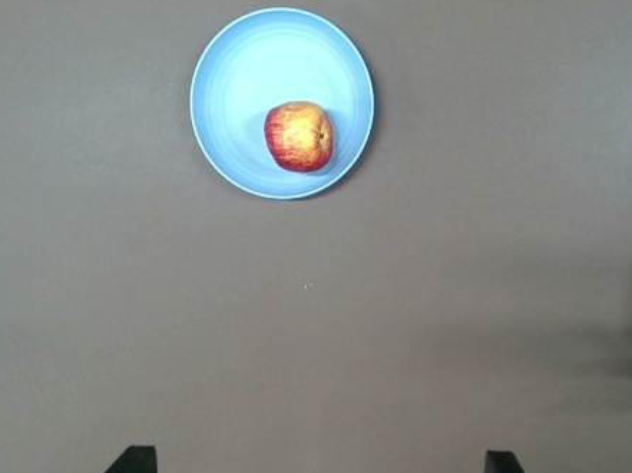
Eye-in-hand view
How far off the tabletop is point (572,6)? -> Its height is 0.000 meters.
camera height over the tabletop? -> It's 0.638 meters up.
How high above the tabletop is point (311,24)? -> It's 0.017 meters up.
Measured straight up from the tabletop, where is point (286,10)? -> Its height is 0.022 meters.
